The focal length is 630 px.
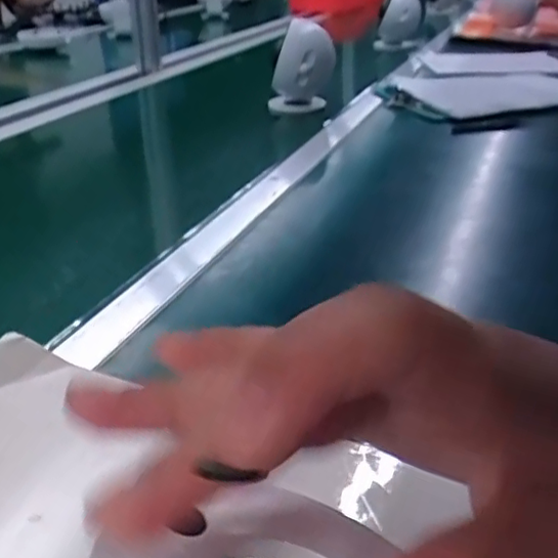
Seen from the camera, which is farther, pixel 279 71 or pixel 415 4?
pixel 415 4

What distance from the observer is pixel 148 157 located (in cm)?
128.8

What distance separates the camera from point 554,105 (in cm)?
104.0

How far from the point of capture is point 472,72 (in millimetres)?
1258

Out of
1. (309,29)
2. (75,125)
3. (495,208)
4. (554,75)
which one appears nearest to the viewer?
(495,208)

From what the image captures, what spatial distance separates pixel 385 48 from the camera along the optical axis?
4.917 ft

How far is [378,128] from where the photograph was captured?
3.435 ft

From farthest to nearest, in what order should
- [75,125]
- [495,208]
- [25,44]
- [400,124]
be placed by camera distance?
[75,125], [25,44], [400,124], [495,208]

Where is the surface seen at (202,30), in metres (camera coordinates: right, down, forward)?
(-0.240, -0.774, 1.958)

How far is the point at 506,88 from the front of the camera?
4.320 ft

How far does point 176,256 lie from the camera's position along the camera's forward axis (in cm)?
64.9

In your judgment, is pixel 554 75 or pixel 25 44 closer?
pixel 554 75

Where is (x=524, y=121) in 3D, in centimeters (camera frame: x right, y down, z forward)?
(35.7, -22.9, 92.7)

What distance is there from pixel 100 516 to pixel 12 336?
0.324 metres

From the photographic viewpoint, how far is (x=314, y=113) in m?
0.985

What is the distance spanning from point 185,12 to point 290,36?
3.627 feet

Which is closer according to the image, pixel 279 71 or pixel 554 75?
pixel 279 71

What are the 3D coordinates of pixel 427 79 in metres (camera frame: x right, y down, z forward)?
(0.294, -0.396, 1.260)

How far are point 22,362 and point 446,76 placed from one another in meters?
1.103

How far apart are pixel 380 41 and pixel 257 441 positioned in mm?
1529

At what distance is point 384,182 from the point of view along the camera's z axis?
0.757 metres

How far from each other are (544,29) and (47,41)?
4.469 ft

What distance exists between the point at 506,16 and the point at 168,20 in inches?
37.73
